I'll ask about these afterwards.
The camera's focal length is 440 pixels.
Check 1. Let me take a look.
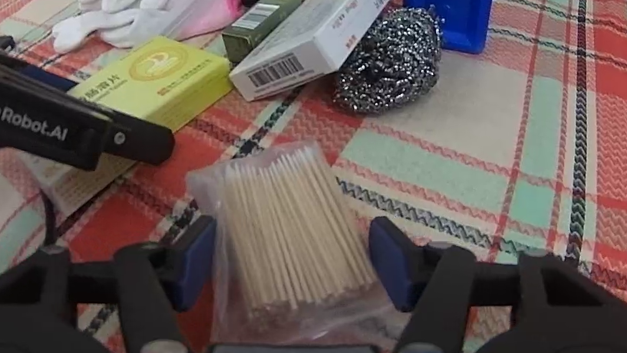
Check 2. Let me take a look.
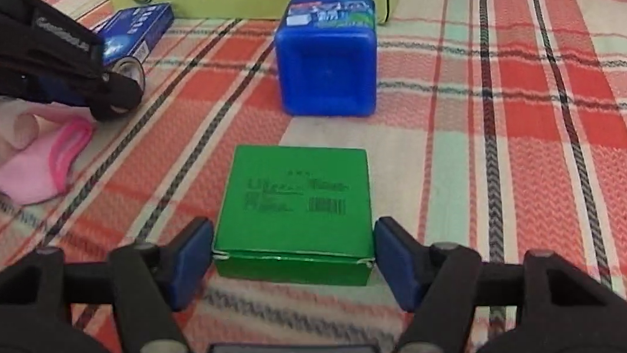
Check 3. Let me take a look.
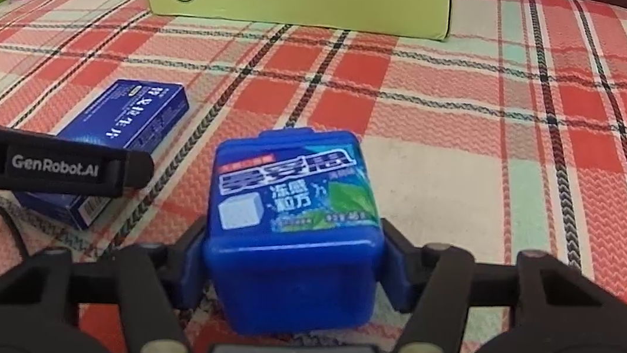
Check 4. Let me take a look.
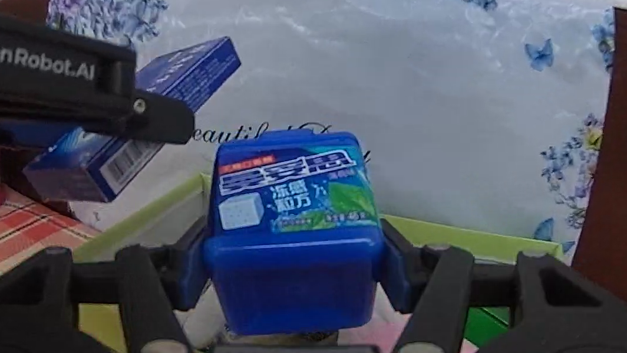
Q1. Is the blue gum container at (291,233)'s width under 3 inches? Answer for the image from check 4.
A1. yes

